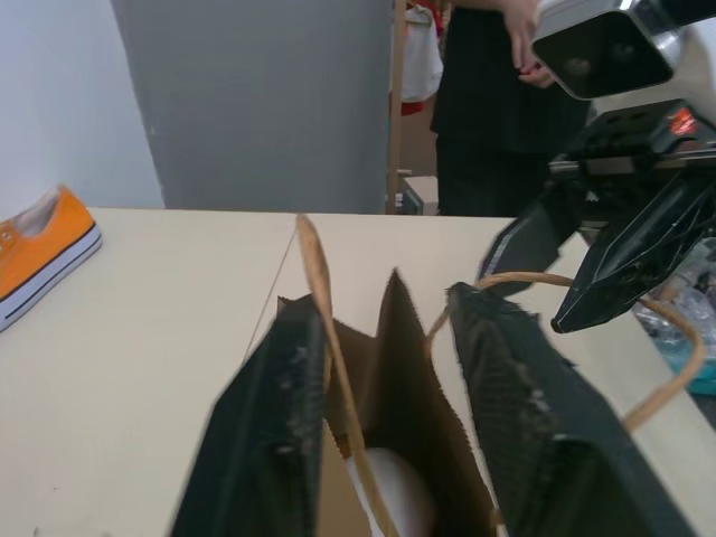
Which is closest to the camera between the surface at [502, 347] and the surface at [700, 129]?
surface at [502, 347]
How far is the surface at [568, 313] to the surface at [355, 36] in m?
0.854
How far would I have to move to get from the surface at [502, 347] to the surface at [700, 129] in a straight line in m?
0.142
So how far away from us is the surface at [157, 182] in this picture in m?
0.911
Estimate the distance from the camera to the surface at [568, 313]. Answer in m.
0.133
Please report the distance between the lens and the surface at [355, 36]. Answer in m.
0.846
